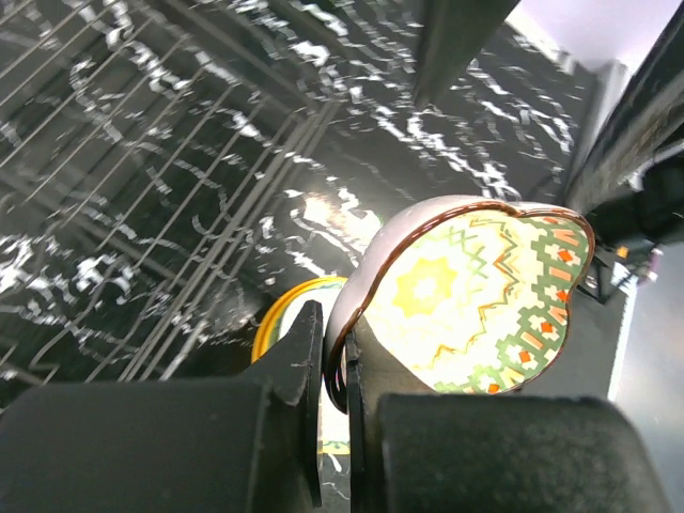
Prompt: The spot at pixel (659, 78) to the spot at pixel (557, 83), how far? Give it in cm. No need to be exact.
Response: 59 centimeters

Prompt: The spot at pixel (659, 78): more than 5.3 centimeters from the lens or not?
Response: yes

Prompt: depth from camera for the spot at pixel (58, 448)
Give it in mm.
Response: 31 millimeters

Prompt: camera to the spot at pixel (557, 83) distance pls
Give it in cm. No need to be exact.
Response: 60 centimeters

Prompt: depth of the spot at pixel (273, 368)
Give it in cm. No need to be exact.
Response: 9 centimeters

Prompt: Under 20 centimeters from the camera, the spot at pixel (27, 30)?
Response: no

